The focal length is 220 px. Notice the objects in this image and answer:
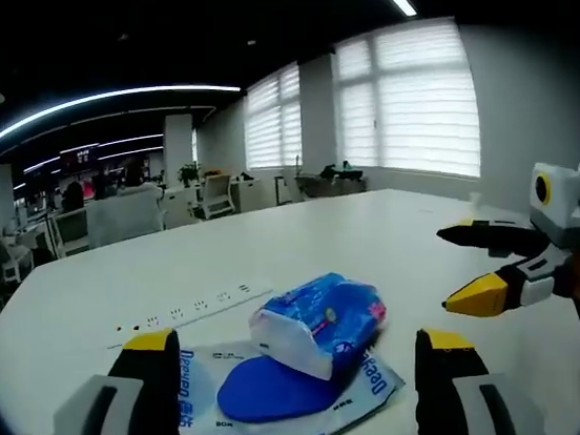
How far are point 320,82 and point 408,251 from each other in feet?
9.650

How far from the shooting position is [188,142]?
530.8 centimetres

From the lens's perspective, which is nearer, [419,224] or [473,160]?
[419,224]

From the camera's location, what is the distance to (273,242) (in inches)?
23.73

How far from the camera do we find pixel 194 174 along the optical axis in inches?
127.84

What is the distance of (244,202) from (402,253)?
2.959 meters

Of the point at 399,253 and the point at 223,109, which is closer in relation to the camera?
the point at 399,253

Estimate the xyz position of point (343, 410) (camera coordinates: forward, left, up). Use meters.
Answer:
(0.133, -0.043, -0.164)

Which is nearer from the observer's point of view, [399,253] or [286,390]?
[286,390]

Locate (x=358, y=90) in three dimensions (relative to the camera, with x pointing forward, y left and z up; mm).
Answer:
(2249, -789, 1521)

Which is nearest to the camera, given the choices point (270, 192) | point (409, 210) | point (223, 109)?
point (409, 210)

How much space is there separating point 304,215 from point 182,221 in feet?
7.930

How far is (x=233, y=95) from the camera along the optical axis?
463.0 cm

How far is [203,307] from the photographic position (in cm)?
31.3

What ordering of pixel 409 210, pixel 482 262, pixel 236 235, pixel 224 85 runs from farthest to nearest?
pixel 224 85
pixel 409 210
pixel 236 235
pixel 482 262

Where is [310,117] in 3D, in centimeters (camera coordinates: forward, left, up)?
(293.1, -27.4, 142.9)

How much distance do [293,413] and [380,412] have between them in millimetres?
80

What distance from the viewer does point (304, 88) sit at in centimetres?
292.6

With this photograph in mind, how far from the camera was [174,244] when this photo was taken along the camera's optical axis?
62.2cm

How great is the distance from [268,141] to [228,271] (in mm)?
3817

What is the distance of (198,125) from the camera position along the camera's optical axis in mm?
5929

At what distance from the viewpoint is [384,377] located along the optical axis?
148 millimetres

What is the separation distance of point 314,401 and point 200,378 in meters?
0.111
